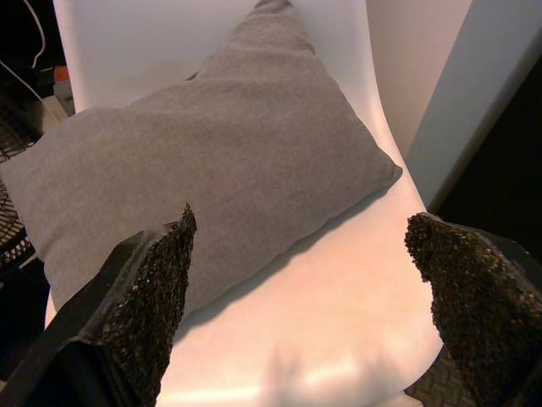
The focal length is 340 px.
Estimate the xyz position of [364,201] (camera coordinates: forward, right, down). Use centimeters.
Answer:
(43.1, 11.2, 0.5)

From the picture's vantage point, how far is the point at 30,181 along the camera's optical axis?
12.95 inches

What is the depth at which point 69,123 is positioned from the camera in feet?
1.144

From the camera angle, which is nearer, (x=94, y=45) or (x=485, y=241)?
(x=485, y=241)

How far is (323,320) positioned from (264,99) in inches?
9.22

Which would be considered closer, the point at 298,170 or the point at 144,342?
the point at 144,342

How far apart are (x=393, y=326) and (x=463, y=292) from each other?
29.7cm

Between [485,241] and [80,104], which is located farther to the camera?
[80,104]

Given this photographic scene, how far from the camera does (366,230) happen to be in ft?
1.352

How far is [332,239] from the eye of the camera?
40.8cm

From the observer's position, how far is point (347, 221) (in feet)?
1.375

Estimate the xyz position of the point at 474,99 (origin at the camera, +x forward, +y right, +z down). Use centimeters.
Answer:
(49.0, 28.4, -13.9)

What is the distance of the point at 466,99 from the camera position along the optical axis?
482 millimetres

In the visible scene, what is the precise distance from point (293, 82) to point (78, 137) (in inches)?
8.78

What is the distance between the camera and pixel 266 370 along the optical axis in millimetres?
333

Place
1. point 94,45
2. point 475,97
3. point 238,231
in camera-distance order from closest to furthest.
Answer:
1. point 238,231
2. point 94,45
3. point 475,97

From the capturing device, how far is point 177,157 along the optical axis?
0.320 m

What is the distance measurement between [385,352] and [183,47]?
41.0 centimetres

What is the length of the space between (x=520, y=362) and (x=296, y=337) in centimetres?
30.6

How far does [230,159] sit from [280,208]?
0.067m

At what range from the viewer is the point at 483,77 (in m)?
0.456

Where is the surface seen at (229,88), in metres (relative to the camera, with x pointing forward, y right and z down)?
(0.350, -0.045, -0.111)

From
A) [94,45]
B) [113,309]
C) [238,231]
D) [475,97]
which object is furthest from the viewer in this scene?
[475,97]
